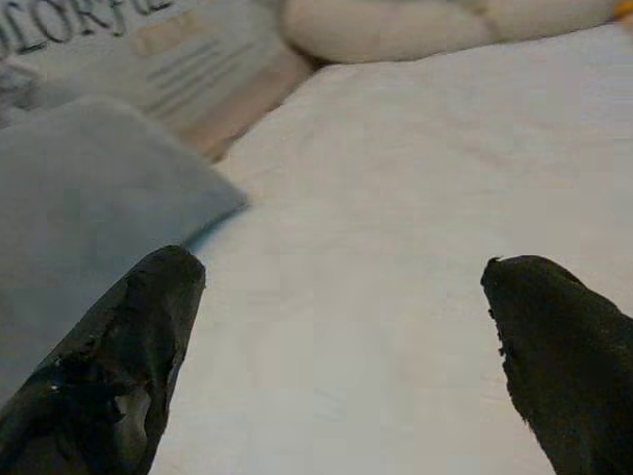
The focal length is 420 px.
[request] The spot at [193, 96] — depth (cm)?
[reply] Roughly 78.1 cm.
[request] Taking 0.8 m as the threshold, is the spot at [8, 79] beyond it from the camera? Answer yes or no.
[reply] No
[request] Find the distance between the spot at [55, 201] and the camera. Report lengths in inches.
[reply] Close to 15.5 in.
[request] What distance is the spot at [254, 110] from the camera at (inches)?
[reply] Close to 35.0 in.
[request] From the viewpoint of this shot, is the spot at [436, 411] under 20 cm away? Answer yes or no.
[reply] No
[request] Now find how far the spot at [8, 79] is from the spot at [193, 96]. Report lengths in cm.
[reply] 30.8 cm or so.
